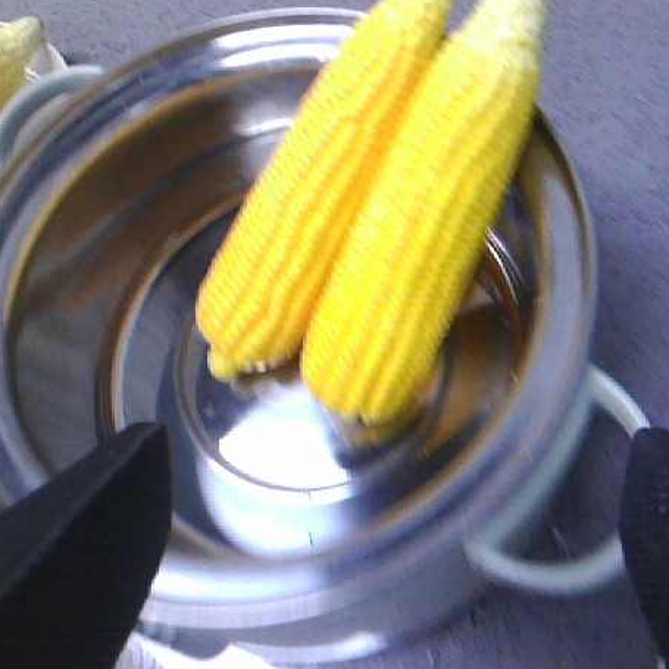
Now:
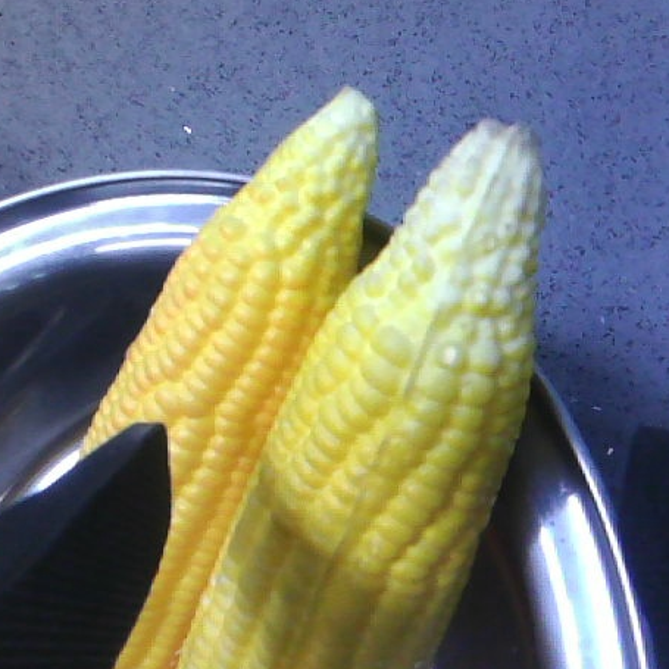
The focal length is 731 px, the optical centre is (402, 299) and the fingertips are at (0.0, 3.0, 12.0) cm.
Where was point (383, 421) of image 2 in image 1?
[471, 94]
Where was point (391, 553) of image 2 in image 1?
[470, 166]
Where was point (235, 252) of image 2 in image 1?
[382, 31]
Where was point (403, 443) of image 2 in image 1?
[481, 103]
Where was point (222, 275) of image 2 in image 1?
[375, 44]
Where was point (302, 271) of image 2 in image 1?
[415, 43]
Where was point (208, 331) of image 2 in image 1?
[365, 74]
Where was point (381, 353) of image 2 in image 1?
[472, 61]
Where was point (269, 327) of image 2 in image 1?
[399, 71]
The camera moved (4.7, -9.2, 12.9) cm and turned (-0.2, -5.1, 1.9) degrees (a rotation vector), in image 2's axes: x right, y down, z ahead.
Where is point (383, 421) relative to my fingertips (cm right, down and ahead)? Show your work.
Same point in image 1: (471, 94)
Lens distortion: small
Corrected for the turn = (471, 94) rotated by (0.2, 5.1, -1.9) degrees = (530, 85)
Shift in y = 85 - 421 = -336 px
Pixels from centre = 85 - 299 = -214 px
Depth = (focal length * move down - pixels from centre * move ahead) / shift = (731 * (-9.2) - (-214) * 12.9) / (-336) = (-6725.2 - (-2760.6)) / (-336) = -3964.6 / (-336) = 11.8 cm
Right of the camera = (x - centre x) * depth / focal length = (383 - 402) * 11.8 / 731 = -0.3 cm
Down from the camera = (y - centre y) * depth / focal length = (421 - 299) * 11.8 / 731 = 2.0 cm
Offset = (right, down, depth) - fingertips = (-0.3, 2.0, 11.8) - (0.0, 3.0, 12.0) = (-0.3, -1.0, -0.2) cm
If I closed now, would that point be between the fingertips? maybe
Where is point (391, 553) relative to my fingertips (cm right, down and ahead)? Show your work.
Same point in image 1: (470, 166)
Lens distortion: small
Corrected for the turn = (470, 166) rotated by (0.2, 5.1, -1.9) degrees = (532, 158)
Shift in y = 158 - 553 = -395 px
Pixels from centre = 158 - 299 = -141 px
Depth = (focal length * move down - pixels from centre * move ahead) / shift = (731 * (-9.2) - (-141) * 12.9) / (-395) = (-6725.2 - (-1818.9)) / (-395) = -4906.3 / (-395) = 12.4 cm
Right of the camera = (x - centre x) * depth / focal length = (391 - 402) * 12.4 / 731 = -0.2 cm
Down from the camera = (y - centre y) * depth / focal length = (553 - 299) * 12.4 / 731 = 4.3 cm
Offset = (right, down, depth) - fingertips = (-0.2, 4.3, 12.4) - (0.0, 3.0, 12.0) = (-0.2, 1.3, 0.4) cm
If I closed now, would that point be between the fingertips? maybe
